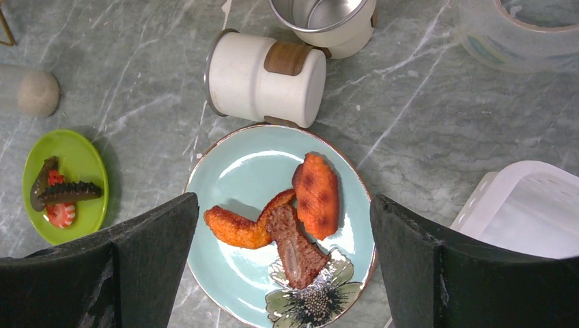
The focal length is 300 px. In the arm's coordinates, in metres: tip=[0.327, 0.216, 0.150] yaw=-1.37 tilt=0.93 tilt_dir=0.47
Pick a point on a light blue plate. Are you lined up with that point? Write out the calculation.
Light blue plate: at (244, 170)
Where the gripper would land if lowered straight down: (333, 185)
Offset right in the picture ≈ -0.094 m
Offset up in the picture ≈ 0.012 m
Picture right, in the arm's axes = (cos(yaw), sin(yaw)) = (cos(-1.37), sin(-1.37)) = (0.199, -0.980)
Picture up, in the arm's axes = (-sin(yaw), cos(yaw)) = (0.980, 0.199)
Move = offset right × picture right + offset up × picture up = -0.094 × (0.199, -0.980) + 0.012 × (0.980, 0.199) = (-0.007, 0.095) m
Goal = tip + move = (0.327, 0.216) + (-0.007, 0.095) = (0.320, 0.311) m
Length of the move = √((-0.007)² + 0.095²) = 0.095 m
Lined up (within 0.02 m)? 0.095 ≥ 0.02, so no
